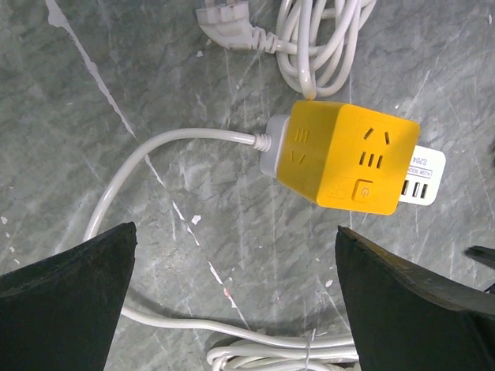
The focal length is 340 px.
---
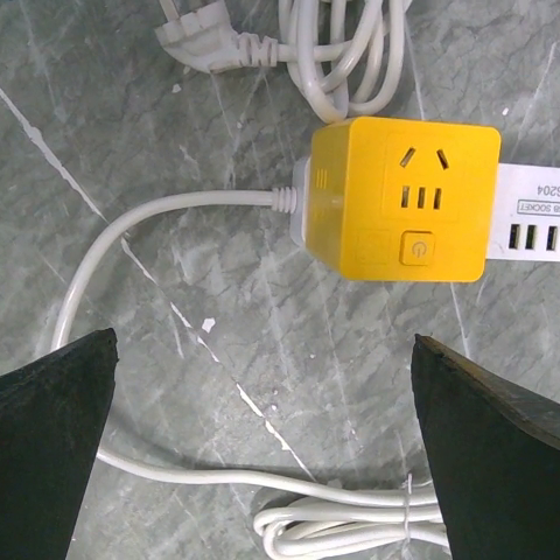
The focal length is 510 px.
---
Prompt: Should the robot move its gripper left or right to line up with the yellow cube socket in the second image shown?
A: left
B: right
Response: B

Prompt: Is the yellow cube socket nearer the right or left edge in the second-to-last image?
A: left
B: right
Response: B

